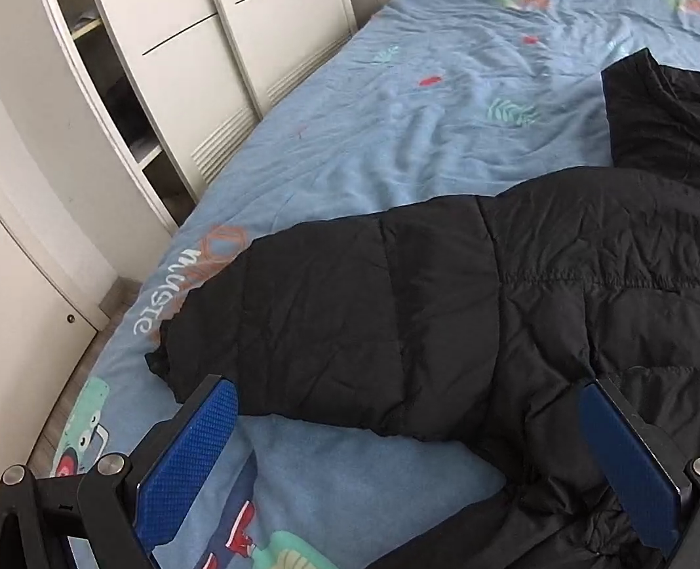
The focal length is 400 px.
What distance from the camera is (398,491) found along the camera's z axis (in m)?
0.264

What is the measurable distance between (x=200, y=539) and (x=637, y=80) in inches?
26.44

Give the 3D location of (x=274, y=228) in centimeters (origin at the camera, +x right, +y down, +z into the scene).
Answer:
(-9.7, -7.0, 50.6)

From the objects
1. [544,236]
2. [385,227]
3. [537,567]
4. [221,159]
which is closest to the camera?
[537,567]

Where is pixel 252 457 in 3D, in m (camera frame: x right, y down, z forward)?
(-0.090, 0.152, 0.326)

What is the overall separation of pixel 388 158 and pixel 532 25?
2.155 ft

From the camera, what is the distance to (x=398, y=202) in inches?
17.89

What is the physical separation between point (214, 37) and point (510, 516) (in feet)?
3.983

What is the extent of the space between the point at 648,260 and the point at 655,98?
22.2cm

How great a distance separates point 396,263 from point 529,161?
0.235m

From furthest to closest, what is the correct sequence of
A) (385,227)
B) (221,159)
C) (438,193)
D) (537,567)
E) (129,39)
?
(221,159), (129,39), (438,193), (385,227), (537,567)

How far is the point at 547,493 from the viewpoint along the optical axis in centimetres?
19.8

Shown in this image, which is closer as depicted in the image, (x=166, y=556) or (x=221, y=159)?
(x=166, y=556)

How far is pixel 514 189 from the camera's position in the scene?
36.7 centimetres

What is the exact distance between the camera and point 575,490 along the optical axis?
0.188 meters

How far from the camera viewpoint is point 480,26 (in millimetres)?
816

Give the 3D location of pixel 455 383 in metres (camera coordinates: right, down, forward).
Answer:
(0.072, 0.070, 0.271)

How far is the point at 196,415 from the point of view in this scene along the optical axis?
0.095 m

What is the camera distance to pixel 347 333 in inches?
12.32

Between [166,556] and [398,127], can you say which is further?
[398,127]

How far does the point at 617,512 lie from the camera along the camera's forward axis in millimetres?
170

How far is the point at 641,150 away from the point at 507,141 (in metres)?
0.179
